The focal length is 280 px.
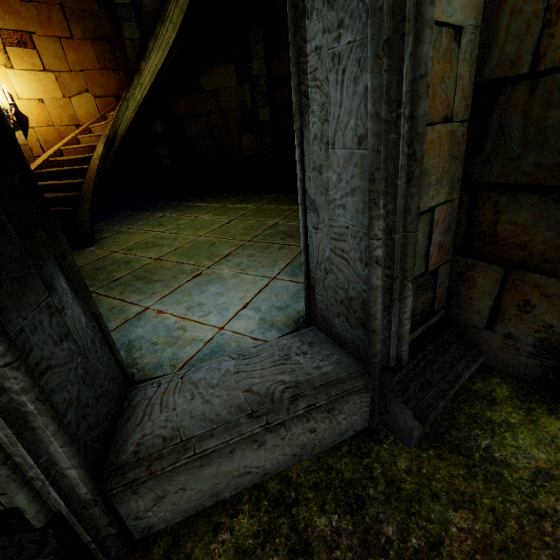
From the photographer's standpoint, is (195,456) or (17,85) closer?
(195,456)

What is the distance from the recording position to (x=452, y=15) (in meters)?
1.34

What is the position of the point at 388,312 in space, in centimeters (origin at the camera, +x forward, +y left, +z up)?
(168, -65, -20)

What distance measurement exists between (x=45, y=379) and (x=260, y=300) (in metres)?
2.23

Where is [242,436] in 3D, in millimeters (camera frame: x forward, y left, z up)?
(1589, 211, -886)

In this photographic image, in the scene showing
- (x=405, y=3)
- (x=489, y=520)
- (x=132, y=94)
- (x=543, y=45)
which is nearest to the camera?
(x=405, y=3)

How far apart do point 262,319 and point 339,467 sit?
4.83ft

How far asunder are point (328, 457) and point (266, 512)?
1.68ft

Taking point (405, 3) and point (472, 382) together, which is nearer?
point (405, 3)

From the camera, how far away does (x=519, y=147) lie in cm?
156

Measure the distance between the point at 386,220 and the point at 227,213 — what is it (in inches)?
235

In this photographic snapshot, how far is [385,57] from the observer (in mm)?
1114

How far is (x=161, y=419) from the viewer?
1.69 meters

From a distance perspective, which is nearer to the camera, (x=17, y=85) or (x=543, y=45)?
(x=543, y=45)

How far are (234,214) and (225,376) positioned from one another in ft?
17.5

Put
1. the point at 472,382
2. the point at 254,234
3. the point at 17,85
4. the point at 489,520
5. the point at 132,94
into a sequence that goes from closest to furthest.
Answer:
1. the point at 489,520
2. the point at 472,382
3. the point at 254,234
4. the point at 132,94
5. the point at 17,85

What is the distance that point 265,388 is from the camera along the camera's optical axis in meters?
1.83

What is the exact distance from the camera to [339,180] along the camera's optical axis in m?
1.55

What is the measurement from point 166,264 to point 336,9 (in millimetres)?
3932

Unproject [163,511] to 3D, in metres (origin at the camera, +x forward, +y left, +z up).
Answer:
(1.59, 0.67, -1.32)

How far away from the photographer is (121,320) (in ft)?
10.4

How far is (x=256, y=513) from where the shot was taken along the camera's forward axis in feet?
5.53

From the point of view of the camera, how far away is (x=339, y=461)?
189 centimetres
